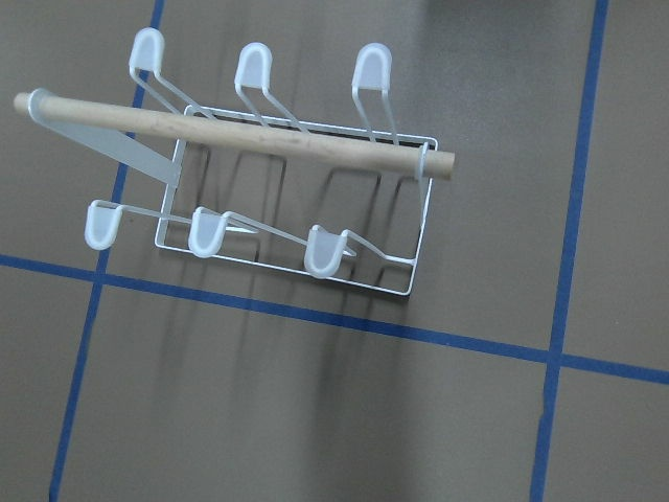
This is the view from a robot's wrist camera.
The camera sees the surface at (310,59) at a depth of 43.4 cm.
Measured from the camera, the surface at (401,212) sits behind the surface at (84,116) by 13.6 cm.
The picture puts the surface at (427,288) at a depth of 39.4 cm.
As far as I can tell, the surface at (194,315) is 42.6 cm from the camera.
